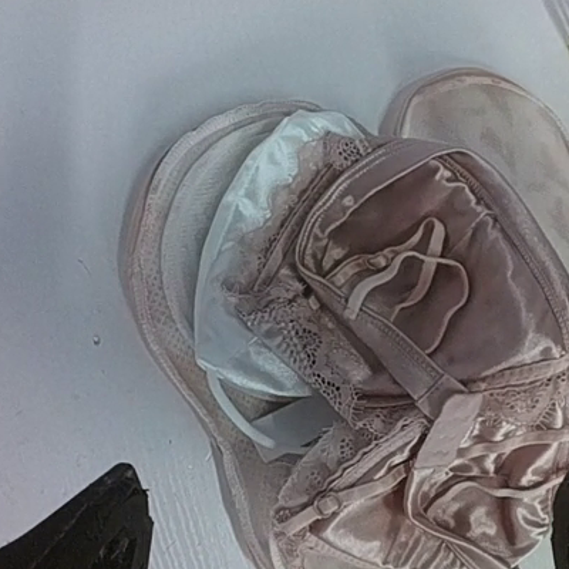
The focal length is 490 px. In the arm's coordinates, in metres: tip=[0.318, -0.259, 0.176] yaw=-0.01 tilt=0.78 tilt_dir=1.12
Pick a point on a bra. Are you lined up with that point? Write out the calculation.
Bra: pixel (441, 272)
Spot straight below the gripper: (237, 425)
Gap right in the image: about 0.071 m
Gap up in the image: about 0.070 m
Image right, in the arm's axes = (cos(yaw), sin(yaw)) = (cos(-0.01), sin(-0.01)) = (1.000, -0.010)
Image up, in the arm's axes = (-sin(yaw), cos(yaw)) = (0.010, 1.000)
Move = gap right * image right + gap up * image up = 0.071 * (1.000, -0.010) + 0.070 * (0.010, 1.000) = (0.072, 0.069) m
Goal = tip + move = (0.318, -0.259) + (0.072, 0.069) = (0.390, -0.190) m
Length of the move = sqrt(0.072^2 + 0.069^2) = 0.100 m
Lined up (within 0.02 m)? 0.100 >= 0.02, so no
